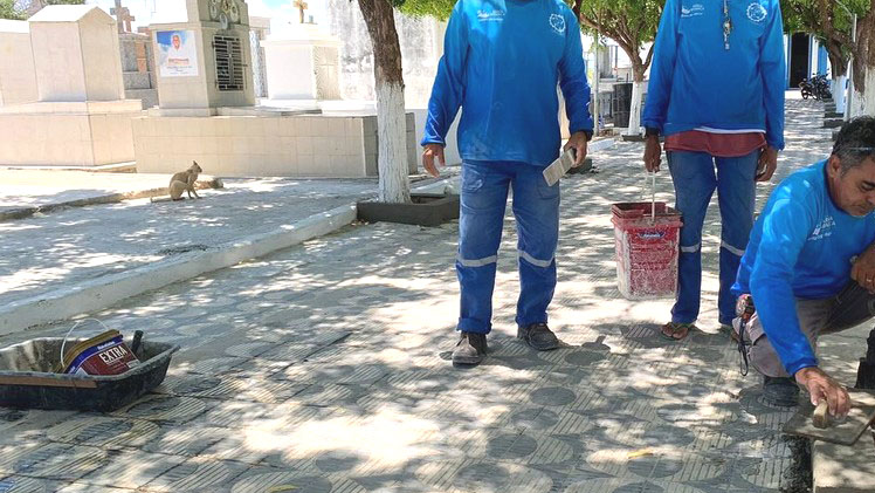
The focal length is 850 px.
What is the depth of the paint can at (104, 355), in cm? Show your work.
Edge pixels: (63, 372), (129, 347)
True size ≈ 30.6 cm
Apparent size = √((129 - 63)² + (372 - 347)²) = 71 px
Depth = focal length · true size / apparent size = 850 · 30.6 / 71 = 366.3 cm
